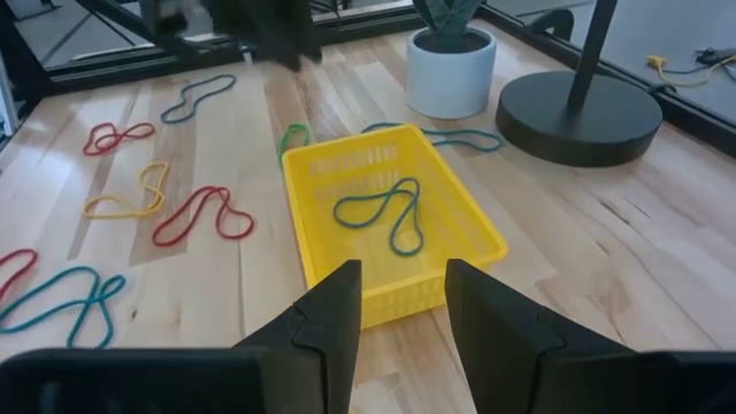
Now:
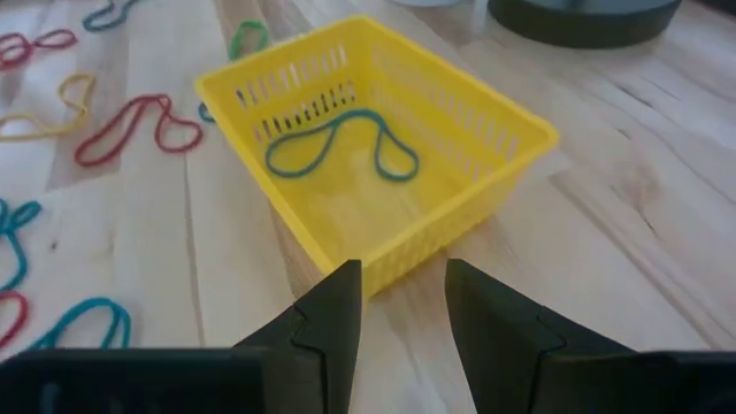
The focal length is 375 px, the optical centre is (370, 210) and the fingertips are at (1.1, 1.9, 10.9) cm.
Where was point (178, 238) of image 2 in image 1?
[232, 315]
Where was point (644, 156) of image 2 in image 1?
[618, 270]
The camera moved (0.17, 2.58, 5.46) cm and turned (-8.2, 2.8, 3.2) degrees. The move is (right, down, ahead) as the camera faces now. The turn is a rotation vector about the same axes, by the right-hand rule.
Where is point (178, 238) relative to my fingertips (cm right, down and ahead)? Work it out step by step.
Match in image 1: (232, 315)
Lens distortion: small
With the camera's turn undone = (232, 315) rotated by (8.2, -2.8, -3.2) degrees = (220, 268)
Disparity in x = 220 - 178 = 42 px
Pixels from centre = 220 - 370 = -150 px
Depth = (focal length · move right - pixels from centre · move ahead) / disparity = (375 · 0.17 - (-150) · 5.46) / 42 = (63.75 - (-819)) / 42 = 882.75 / 42 = 21.0 cm
Right of the camera = (x - centre x) · depth / focal length = (178 - 370) · 21.0 / 375 = -10.8 cm
Down from the camera = (y - centre y) · depth / focal length = (238 - 210) · 21.0 / 375 = 1.6 cm
From the fingertips = (right, down, depth) - fingertips = (-10.8, 1.6, 21.0) - (1.1, 1.9, 10.9) = (-11.9, -0.3, 10.1) cm
Would closing now pinch that exact spot? no
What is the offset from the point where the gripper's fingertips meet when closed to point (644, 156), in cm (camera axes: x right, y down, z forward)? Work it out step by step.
Match in image 1: (618, 270)
Lens distortion: small
With the camera's turn undone = (618, 270) rotated by (8.2, -2.8, -3.2) degrees = (592, 202)
Disparity in x = 592 - 644 = -52 px
Pixels from centre = 592 - 370 = 222 px
Depth = (focal length · move right - pixels from centre · move ahead) / disparity = (375 · 0.17 - 222 · 5.46) / (-52) = (63.75 - 1212.12) / (-52) = -1148.37 / (-52) = 22.1 cm
Right of the camera ≈ 16.4 cm
Down from the camera ≈ -3.2 cm
From the fingertips = (right, down, depth) - fingertips = (16.4, -3.2, 22.1) - (1.1, 1.9, 10.9) = (15.3, -5.1, 11.2) cm
Would closing now pinch that exact spot? no
